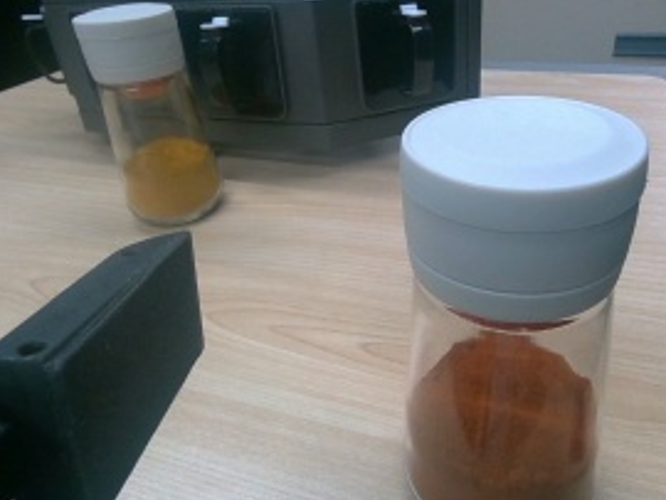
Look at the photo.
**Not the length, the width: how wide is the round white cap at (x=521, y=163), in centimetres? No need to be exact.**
I'd put it at 6 centimetres.

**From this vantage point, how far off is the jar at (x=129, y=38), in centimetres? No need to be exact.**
The depth is 35 centimetres.

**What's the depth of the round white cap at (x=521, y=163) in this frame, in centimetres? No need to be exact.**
Close to 13 centimetres.

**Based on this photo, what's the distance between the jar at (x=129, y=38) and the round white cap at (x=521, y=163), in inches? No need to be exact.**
I get 13 inches.

